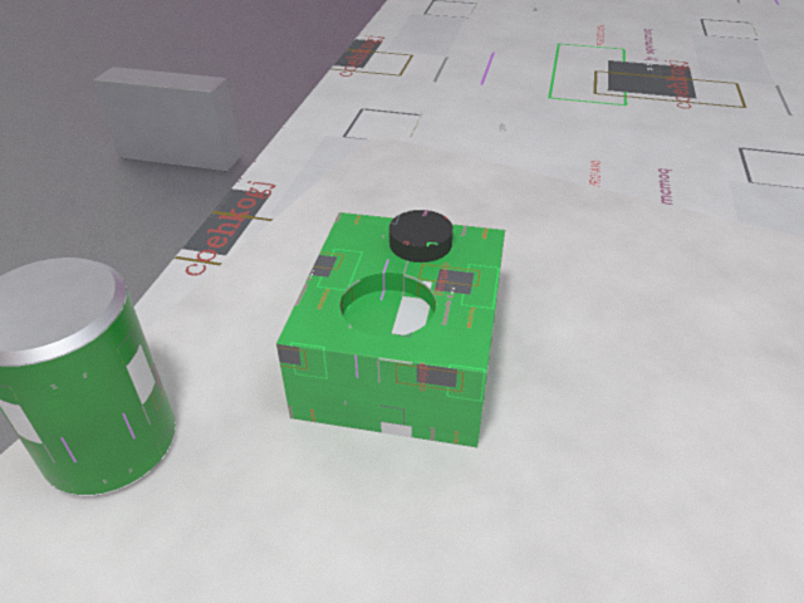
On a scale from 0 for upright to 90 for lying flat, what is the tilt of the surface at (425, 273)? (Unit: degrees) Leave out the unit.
89
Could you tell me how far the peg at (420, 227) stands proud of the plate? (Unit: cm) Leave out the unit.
1.2
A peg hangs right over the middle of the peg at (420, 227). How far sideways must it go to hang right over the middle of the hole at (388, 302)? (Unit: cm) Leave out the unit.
6.0
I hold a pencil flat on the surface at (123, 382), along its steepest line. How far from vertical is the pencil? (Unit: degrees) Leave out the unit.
0
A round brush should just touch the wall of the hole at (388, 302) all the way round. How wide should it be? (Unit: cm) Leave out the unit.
5.5
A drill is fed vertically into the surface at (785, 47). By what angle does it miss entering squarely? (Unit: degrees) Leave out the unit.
0
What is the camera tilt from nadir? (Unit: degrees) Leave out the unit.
49
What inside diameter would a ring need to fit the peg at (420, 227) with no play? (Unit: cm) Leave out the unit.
4.0
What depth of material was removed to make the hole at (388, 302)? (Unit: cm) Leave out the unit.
1.4
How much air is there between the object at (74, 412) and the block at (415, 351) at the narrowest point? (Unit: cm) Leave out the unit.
6.6
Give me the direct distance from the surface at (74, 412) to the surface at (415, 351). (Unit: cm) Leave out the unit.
16.7
